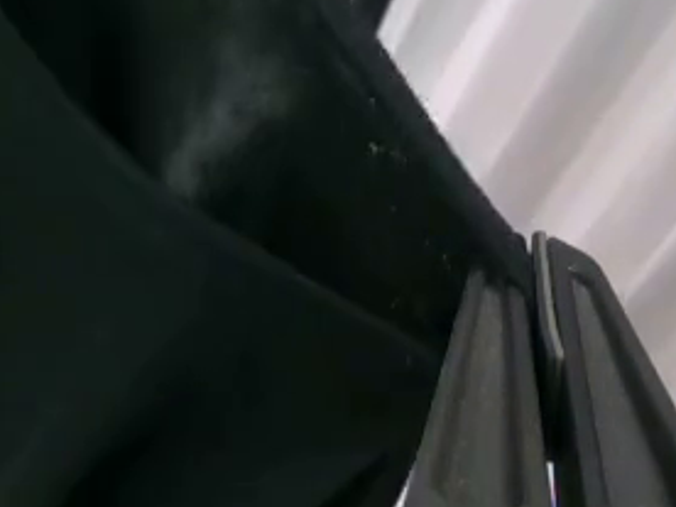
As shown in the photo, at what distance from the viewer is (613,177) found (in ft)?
4.906

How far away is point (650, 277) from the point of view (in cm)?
142.3

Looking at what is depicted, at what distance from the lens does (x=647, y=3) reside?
137.9 cm

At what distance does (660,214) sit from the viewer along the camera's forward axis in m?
1.421

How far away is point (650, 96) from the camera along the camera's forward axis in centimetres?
140.6

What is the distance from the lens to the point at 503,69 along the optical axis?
1662mm

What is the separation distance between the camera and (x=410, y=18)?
1839mm

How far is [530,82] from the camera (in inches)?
63.44

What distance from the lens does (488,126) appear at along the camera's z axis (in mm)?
1722
